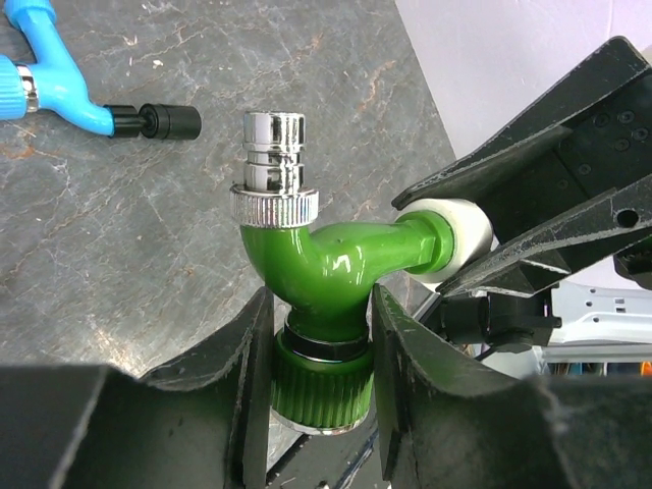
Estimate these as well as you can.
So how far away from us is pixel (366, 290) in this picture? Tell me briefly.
The depth is 12.6 centimetres.

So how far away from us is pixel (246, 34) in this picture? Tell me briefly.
The depth is 41.8 centimetres.

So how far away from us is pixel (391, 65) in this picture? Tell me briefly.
The depth is 62.8 centimetres.

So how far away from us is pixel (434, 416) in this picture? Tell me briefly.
The depth is 5.6 centimetres.

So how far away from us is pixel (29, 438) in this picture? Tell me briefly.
The depth is 3.1 centimetres.

